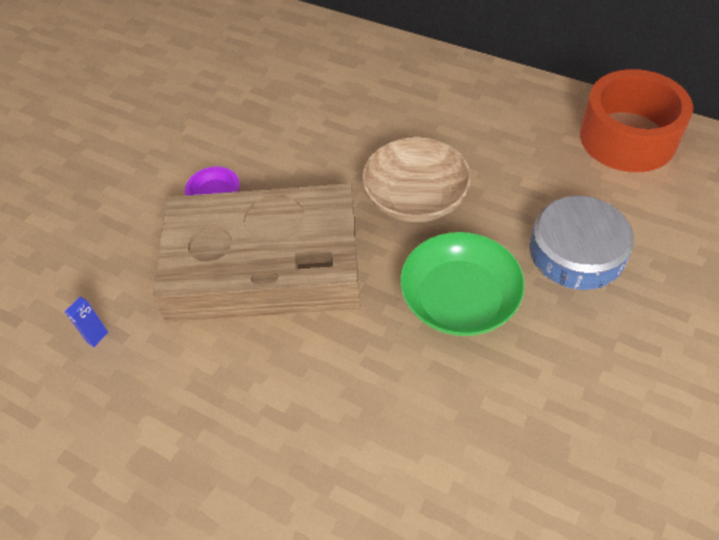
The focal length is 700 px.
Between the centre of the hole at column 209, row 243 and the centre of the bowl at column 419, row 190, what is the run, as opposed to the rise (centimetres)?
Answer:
20
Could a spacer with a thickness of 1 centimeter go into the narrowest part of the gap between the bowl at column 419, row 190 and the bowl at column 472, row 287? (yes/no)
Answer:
Yes.
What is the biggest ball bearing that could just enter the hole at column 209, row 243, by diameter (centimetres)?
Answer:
4
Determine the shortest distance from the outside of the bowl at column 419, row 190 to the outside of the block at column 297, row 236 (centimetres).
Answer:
1
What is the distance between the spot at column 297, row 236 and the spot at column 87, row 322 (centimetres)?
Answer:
19
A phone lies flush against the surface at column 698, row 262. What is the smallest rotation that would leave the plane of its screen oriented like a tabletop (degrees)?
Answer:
0
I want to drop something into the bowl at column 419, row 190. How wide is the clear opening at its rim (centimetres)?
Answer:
10
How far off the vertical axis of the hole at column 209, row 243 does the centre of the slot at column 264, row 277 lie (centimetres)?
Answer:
6
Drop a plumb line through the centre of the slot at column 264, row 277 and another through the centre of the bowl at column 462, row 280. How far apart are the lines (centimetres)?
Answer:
17
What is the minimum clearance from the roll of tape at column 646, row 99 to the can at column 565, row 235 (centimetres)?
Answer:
7
